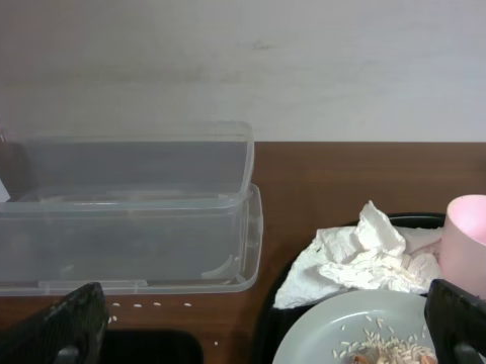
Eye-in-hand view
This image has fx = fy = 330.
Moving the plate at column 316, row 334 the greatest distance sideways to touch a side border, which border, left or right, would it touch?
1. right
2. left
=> 2. left
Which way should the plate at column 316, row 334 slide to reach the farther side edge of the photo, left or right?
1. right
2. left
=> 2. left
